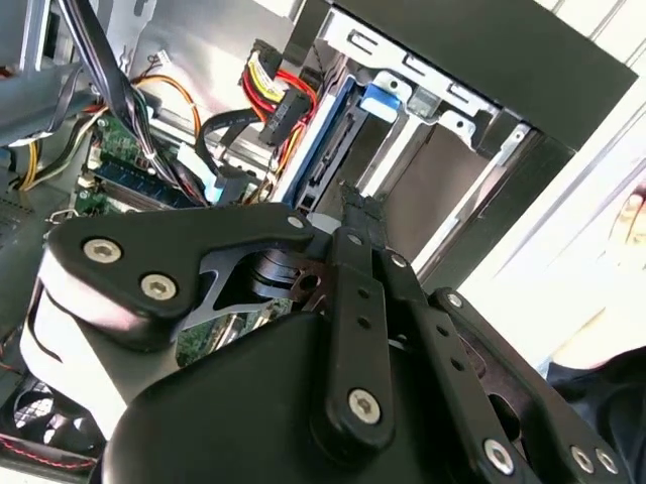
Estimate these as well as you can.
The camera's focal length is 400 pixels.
Q: What's the distance between point (184, 139) and point (357, 19)?
a) 23.0 cm b) 10.5 cm
A: a
Q: What's the distance between point (175, 225) and point (76, 346)?
a) 0.6 cm b) 3.1 cm c) 0.3 cm d) 1.4 cm
A: b
Q: What's the distance between point (345, 393) and point (206, 34)?
a) 20.1 cm b) 49.5 cm c) 31.6 cm d) 77.6 cm
A: c
